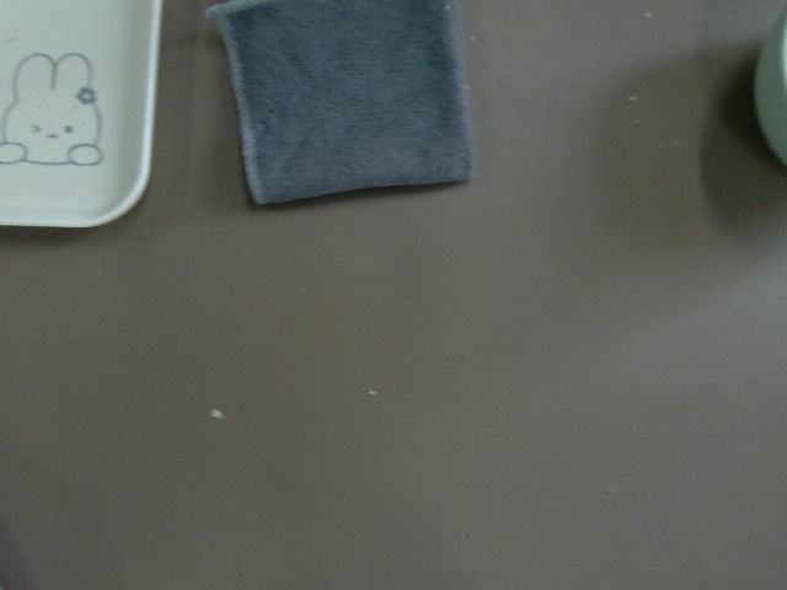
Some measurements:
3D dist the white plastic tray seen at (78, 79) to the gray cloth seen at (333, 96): 14.1cm
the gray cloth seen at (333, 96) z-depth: 30.9cm
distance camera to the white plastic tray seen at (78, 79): 31.1cm
